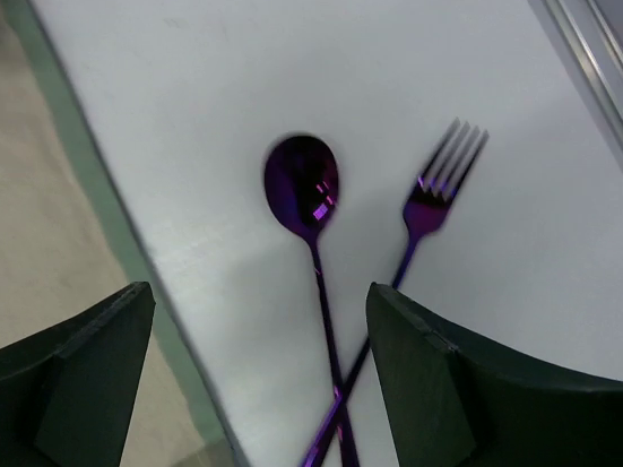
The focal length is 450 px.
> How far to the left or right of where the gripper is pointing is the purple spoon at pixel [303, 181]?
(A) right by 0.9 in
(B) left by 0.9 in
A
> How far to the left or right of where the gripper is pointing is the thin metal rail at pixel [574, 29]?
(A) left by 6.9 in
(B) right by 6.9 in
B
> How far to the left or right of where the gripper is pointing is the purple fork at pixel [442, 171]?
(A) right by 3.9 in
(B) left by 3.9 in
A
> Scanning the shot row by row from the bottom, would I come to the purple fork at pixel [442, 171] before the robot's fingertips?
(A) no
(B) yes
A
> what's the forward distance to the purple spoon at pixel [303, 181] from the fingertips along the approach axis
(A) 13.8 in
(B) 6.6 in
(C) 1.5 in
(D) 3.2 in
D
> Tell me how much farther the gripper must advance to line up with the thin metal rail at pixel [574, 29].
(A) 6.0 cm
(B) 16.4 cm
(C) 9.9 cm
B
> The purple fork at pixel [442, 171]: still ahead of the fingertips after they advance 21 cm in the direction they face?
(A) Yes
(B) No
B
